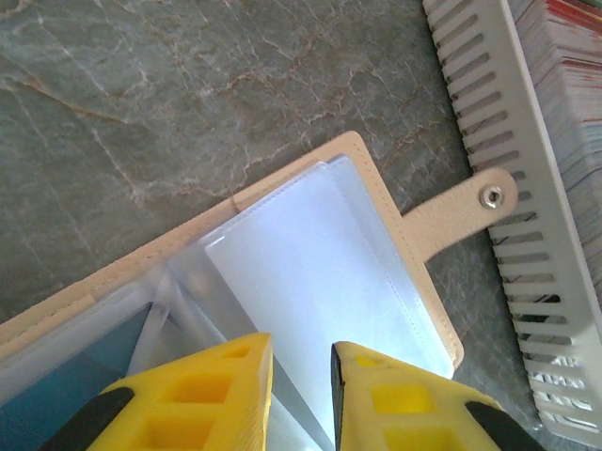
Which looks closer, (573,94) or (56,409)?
(56,409)

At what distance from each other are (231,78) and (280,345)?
0.281 feet

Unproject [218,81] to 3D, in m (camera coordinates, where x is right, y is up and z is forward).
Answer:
(-0.025, 0.046, 0.118)

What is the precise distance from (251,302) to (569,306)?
0.142 m

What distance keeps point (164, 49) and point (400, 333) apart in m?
0.122

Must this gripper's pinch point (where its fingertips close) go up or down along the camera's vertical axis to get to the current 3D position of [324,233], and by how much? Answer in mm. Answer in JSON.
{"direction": "up", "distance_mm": 32}

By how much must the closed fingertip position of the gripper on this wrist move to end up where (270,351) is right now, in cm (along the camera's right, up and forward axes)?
(-0.8, 0.3, -0.1)

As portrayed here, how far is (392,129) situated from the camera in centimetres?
16.3

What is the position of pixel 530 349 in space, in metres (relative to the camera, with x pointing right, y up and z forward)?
(0.114, -0.061, 0.179)

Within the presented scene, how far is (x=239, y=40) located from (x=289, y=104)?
0.088 feet

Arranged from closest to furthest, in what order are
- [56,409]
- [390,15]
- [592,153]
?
[56,409] < [592,153] < [390,15]

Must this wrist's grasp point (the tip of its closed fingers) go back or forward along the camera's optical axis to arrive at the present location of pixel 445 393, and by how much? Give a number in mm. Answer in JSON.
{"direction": "back", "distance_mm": 28}

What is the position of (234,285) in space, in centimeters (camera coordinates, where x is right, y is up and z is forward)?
(-1.7, -1.6, 10.2)

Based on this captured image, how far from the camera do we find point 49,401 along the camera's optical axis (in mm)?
76

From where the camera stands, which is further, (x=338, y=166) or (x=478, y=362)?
(x=478, y=362)

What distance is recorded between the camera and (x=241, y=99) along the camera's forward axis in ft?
0.398

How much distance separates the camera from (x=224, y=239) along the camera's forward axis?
0.341ft

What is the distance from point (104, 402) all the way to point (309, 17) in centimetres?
14.7

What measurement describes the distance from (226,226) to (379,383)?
59 millimetres

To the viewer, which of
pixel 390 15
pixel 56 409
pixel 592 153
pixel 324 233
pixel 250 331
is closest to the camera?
pixel 56 409

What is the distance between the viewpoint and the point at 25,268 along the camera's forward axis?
0.081 meters

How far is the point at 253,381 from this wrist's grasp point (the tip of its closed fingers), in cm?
2.3

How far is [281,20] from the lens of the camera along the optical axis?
0.138 meters

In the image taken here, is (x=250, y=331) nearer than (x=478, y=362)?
Yes

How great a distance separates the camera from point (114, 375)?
83 mm

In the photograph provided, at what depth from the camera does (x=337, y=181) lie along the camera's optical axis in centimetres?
13.1

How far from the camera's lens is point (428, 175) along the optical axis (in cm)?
17.2
